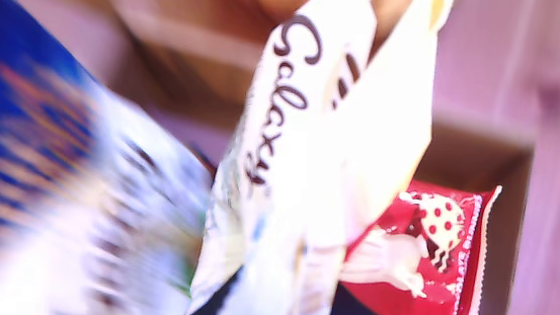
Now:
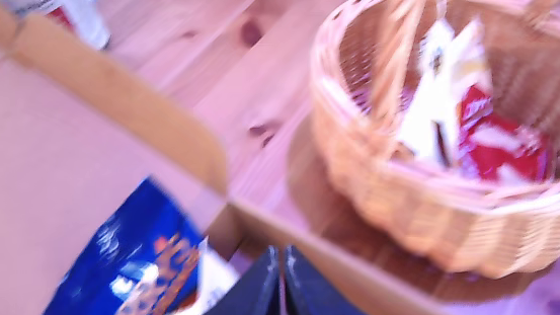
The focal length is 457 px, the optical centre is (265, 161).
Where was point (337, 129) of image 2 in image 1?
out of view
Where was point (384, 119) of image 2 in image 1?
out of view
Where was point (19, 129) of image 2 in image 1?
out of view
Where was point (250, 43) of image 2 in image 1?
out of view
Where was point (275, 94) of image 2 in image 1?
out of view
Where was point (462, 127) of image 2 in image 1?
out of view
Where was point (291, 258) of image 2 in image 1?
on the gripper
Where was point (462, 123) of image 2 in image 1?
out of view
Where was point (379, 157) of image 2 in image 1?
out of view
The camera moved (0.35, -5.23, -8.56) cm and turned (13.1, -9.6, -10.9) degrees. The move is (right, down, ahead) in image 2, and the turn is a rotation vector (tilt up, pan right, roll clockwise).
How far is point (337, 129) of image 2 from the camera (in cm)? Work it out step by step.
Same point in image 1: out of view, so can't triangulate
Estimated depth ≈ 29.5 cm
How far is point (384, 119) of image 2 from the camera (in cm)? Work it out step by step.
Same point in image 1: out of view, so can't triangulate
Estimated depth ≈ 25.5 cm
